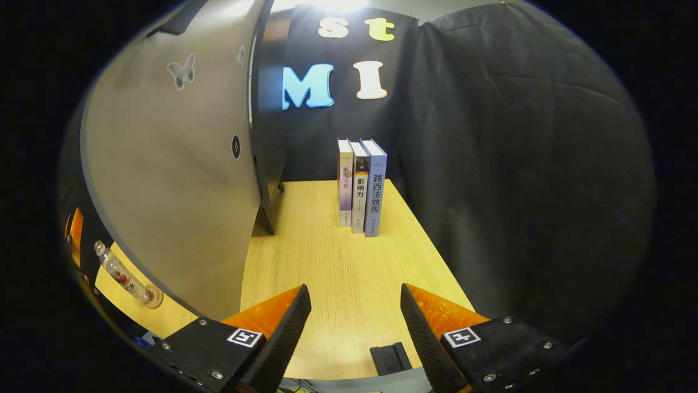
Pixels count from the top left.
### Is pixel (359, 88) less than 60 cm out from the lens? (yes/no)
no

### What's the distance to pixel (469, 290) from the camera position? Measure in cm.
73.2 cm

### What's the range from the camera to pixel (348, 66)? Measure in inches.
32.4 in

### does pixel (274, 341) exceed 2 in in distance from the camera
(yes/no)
yes

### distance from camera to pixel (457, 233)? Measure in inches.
32.4 in

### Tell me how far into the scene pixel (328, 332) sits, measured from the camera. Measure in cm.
27.3 cm

